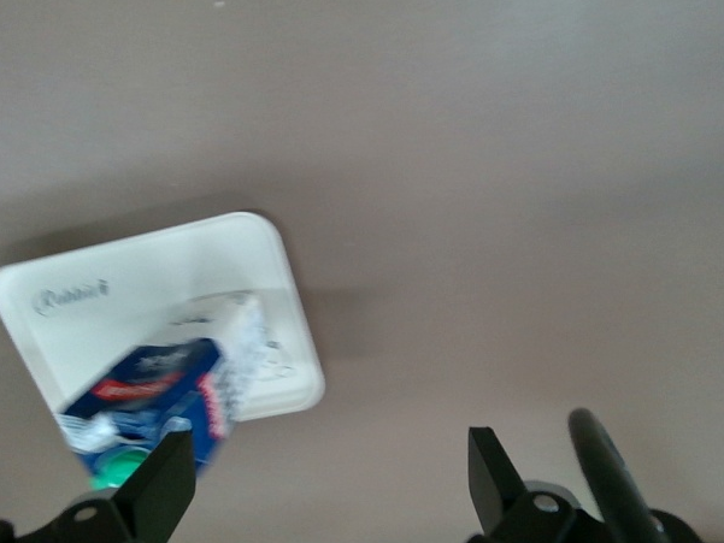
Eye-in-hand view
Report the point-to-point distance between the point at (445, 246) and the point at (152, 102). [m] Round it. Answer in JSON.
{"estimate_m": 0.29}

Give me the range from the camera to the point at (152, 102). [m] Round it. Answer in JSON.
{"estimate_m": 0.41}

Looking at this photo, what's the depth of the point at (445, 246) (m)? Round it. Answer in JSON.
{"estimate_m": 0.44}

